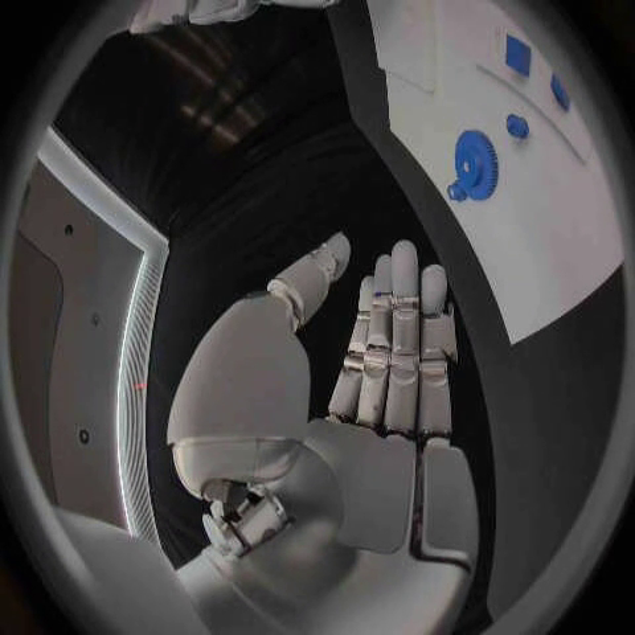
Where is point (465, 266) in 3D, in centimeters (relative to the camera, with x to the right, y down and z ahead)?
(22.9, -6.4, 22.4)

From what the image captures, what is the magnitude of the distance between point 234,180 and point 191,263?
611 millimetres

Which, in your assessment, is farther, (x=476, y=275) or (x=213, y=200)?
(x=213, y=200)

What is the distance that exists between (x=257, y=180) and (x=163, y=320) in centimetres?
113.8

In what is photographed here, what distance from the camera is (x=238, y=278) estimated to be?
0.902m

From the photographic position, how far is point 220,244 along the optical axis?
1.041m

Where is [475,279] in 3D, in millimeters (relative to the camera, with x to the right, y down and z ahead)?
(230, -45, 204)

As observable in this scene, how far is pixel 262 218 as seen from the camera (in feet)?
3.128

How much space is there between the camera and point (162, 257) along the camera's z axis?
4.262 feet

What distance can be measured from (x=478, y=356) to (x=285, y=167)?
123.6 cm

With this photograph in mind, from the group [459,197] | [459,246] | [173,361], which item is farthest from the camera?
[173,361]

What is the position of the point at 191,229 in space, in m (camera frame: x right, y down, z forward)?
(-1.110, -0.610, 1.251)

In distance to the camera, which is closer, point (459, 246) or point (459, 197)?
point (459, 197)

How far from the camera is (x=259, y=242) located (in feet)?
2.993

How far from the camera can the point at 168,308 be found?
3.685 ft

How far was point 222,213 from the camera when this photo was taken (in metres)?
1.118

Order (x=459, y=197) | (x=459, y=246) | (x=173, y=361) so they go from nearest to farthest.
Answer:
(x=459, y=197), (x=459, y=246), (x=173, y=361)

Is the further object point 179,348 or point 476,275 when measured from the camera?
point 179,348

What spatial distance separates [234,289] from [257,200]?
0.493 m

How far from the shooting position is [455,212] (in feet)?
0.649

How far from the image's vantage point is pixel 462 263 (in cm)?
22.9

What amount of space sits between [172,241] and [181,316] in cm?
84.8
